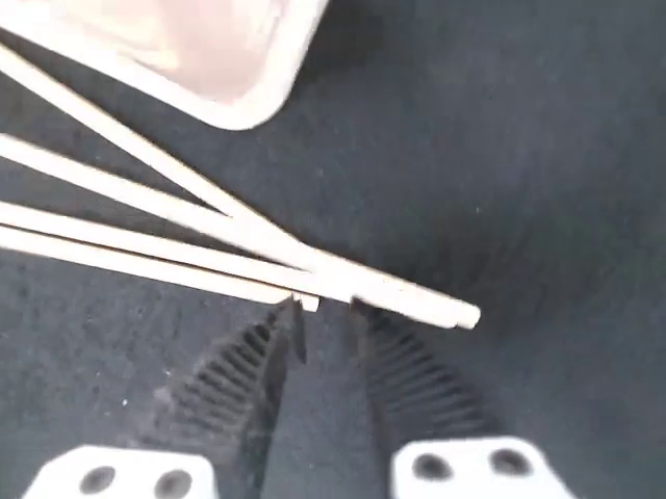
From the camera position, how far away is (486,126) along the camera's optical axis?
158 mm

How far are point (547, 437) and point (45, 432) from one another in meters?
0.182

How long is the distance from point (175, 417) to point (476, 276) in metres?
0.114

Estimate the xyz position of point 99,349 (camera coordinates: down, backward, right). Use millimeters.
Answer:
(37, -164, -79)

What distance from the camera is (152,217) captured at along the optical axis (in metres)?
0.158

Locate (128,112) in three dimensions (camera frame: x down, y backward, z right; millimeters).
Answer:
(-42, -153, -64)

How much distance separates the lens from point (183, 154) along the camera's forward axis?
0.509 ft

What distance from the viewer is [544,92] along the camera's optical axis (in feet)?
0.517

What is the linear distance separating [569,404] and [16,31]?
0.743 ft

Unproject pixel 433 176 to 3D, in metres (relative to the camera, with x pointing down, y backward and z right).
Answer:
(-0.022, -0.160, 0.036)

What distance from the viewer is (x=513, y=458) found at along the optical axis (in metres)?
0.077

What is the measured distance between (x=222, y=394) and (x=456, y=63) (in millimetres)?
125

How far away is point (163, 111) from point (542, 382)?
16.2 centimetres

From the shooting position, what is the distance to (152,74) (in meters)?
0.149

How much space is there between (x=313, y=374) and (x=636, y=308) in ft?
0.387

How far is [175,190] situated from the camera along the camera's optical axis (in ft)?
0.515

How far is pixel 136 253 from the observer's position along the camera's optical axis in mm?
160

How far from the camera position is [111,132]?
0.503ft
